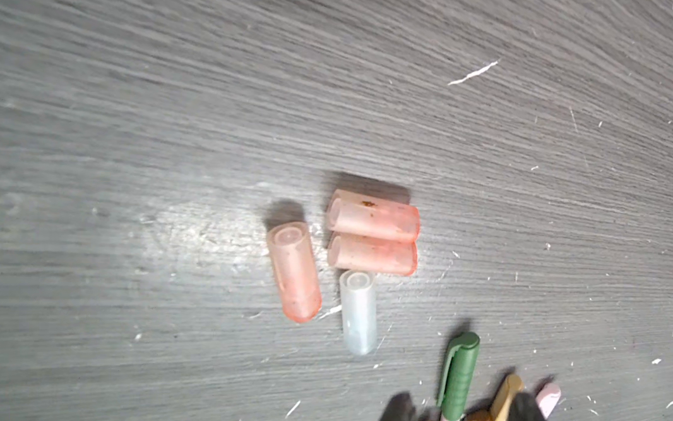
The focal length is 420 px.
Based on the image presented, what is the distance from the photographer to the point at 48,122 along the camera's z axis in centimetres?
14.8

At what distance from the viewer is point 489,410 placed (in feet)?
0.918

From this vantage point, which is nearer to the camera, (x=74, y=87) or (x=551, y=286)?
(x=74, y=87)

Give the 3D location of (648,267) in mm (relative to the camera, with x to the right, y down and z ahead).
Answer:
(221, 40, 259)

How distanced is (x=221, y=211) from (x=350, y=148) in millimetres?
50

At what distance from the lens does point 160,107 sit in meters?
0.150

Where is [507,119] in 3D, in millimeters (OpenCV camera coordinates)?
(77, -39, 178)

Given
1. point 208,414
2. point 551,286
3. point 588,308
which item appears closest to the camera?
point 208,414

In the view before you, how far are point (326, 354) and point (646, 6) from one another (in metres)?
0.219

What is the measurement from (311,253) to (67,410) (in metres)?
0.104

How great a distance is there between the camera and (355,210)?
0.170 meters

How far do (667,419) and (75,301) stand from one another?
0.528 meters

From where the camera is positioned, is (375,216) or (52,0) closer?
(52,0)

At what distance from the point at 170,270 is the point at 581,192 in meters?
0.196

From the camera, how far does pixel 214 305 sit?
0.625ft

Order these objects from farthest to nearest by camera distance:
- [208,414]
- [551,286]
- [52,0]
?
[551,286] > [208,414] > [52,0]

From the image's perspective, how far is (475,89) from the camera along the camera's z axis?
167mm

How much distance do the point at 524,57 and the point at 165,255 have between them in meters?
0.156

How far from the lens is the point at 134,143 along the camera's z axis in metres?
0.154

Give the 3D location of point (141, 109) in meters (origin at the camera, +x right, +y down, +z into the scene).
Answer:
(-0.056, -0.030, 0.150)

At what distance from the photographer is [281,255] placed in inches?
6.73

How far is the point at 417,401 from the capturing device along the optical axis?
256mm
